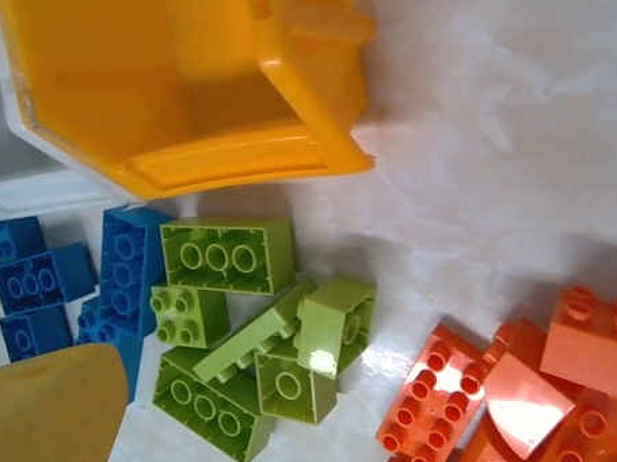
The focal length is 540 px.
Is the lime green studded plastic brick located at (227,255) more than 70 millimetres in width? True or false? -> False.
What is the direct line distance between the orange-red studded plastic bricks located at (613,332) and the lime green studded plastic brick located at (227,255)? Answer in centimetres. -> 16.4 centimetres.
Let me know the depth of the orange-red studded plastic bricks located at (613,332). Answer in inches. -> 6.9 inches.
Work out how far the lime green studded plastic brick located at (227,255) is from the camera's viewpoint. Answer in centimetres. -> 24.5 centimetres.
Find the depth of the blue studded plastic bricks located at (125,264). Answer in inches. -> 10.8 inches.
